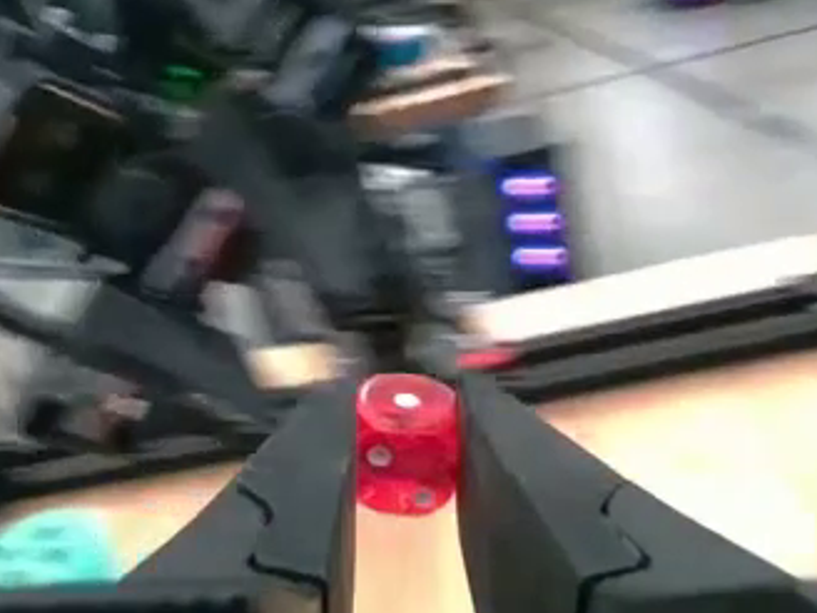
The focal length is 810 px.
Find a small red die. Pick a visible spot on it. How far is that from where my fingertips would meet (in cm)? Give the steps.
Where the fingertips would meet: pixel (411, 417), depth: about 10.9 cm
Small red die: pixel (407, 442), depth: about 9.9 cm
Ahead = object depth - fingertip depth = 9.9 - 10.9 = -1.0 cm
Right of the fingertips: about -0.1 cm
Down from the fingertips: about 0.1 cm
Distance = sqrt(ahead^2 + right^2 + down^2) = sqrt((-1.0)^2 + (-0.1)^2 + 0.1^2) = 1.0 cm
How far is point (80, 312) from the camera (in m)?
0.276
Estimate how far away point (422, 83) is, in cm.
190.2
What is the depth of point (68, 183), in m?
0.265
